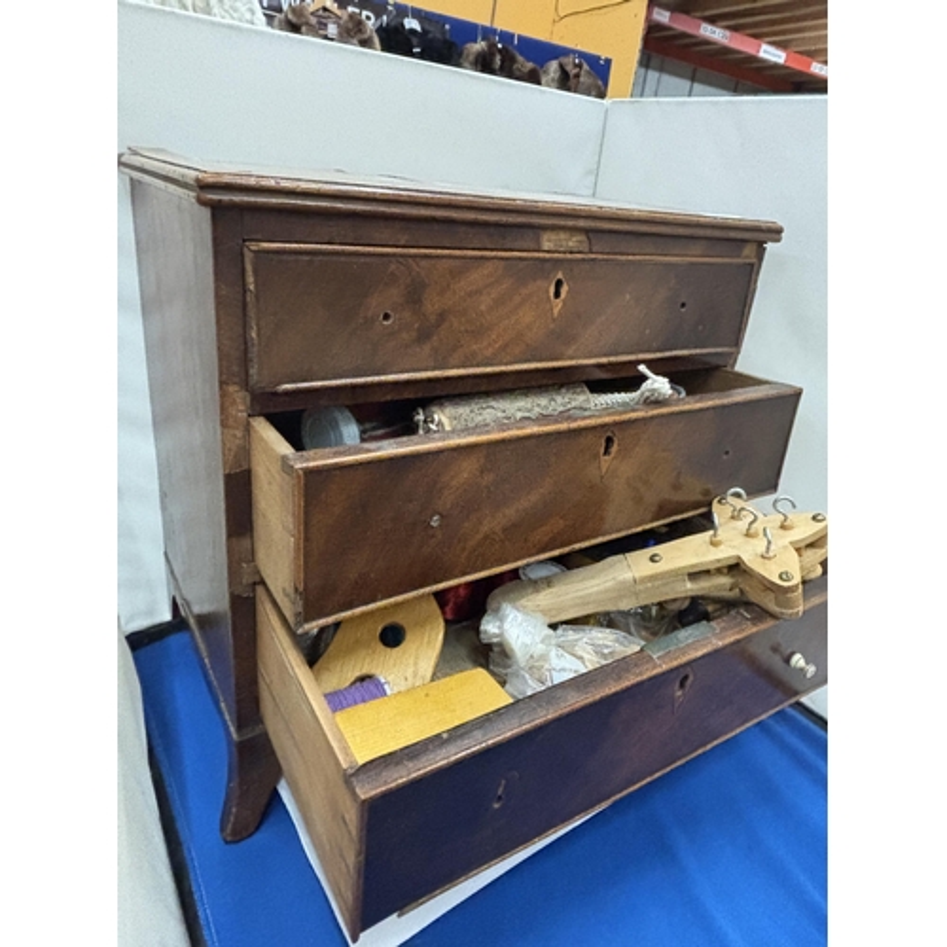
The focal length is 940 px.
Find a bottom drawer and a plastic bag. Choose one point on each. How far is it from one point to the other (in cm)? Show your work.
Bottom drawer: at (519, 749), depth: about 66.6 cm
Plastic bag: at (546, 648), depth: about 81.6 cm
Difference in the image plane: about 5.3 cm
Depth difference = 81.6 - 66.6 = 15.0 cm
Distance = sqrt(difference in the image plane^2 + depth difference^2) = sqrt(5.3^2 + 15.0^2) = 15.9 cm
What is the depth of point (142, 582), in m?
1.081
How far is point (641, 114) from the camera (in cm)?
113.0
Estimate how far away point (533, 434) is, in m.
0.718
